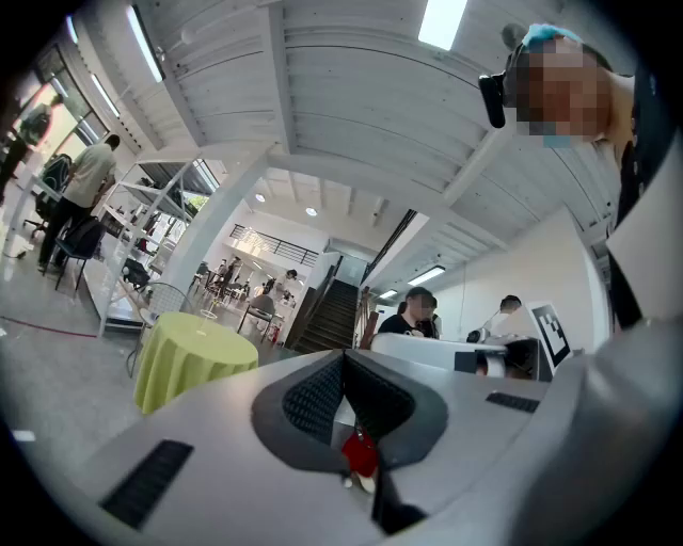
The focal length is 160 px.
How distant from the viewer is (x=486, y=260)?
204.5 cm

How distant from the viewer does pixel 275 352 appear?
2.420 meters

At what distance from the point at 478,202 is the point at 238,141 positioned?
3388mm

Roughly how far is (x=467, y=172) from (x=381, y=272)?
288.0cm

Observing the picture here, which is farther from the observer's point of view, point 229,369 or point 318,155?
point 318,155

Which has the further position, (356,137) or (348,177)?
(348,177)

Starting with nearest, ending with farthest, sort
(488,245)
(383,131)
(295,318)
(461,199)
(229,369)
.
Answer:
(229,369) → (383,131) → (461,199) → (488,245) → (295,318)

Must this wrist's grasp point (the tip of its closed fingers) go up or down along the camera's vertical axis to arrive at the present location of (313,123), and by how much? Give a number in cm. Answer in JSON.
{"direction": "up", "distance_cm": 168.0}

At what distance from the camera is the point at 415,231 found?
2.191 meters

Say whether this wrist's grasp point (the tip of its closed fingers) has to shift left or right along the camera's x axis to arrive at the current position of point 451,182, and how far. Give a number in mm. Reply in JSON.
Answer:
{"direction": "right", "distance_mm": 1201}

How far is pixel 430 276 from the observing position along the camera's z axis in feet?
9.192

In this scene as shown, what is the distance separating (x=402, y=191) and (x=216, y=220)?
6.721 feet

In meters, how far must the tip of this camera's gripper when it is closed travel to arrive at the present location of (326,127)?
2.076

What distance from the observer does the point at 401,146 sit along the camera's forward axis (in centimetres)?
134.7

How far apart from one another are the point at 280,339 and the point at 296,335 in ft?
1.098

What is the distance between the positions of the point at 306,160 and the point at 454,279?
10.386 feet

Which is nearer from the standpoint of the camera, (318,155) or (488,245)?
(318,155)

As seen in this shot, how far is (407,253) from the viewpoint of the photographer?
2689mm

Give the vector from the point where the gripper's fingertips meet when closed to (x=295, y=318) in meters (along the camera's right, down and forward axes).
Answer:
(-0.876, 0.827, 2.803)

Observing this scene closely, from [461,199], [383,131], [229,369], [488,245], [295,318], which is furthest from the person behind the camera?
[295,318]

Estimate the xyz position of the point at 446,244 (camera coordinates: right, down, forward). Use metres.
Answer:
(1.763, -0.452, 2.408)

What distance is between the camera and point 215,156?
1841 mm

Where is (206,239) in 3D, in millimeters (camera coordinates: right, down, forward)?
(-1401, -337, 1381)

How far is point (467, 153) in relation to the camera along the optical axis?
3.585 feet

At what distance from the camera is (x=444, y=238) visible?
7.554 ft

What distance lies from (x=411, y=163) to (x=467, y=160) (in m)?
0.586

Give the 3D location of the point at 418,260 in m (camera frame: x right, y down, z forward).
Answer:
(1.612, -0.228, 3.161)
